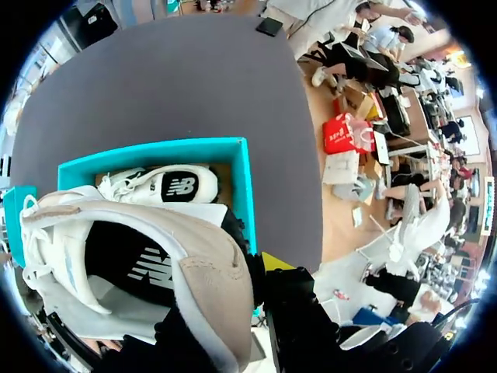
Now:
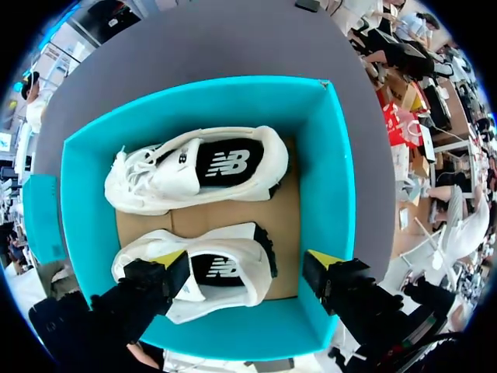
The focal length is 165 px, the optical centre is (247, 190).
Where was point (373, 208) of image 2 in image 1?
[298, 215]
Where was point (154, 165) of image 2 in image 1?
[133, 190]
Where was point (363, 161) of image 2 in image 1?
[288, 179]
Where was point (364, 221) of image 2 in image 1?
[289, 225]
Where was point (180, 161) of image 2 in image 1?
[151, 189]
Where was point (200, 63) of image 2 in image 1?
[164, 96]
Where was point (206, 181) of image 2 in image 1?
[167, 198]
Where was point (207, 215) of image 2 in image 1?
hidden
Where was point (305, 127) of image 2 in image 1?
[233, 164]
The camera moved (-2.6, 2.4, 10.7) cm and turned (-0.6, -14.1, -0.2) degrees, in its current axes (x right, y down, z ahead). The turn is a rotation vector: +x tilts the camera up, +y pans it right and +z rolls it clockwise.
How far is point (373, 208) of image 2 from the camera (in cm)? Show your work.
Same point in image 1: (298, 215)
Lens distortion: too large to triangulate
Estimated depth: about 25.0 cm
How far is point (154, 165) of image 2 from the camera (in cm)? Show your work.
Same point in image 1: (133, 190)
Lens distortion: too large to triangulate
Estimated depth: about 16.6 cm
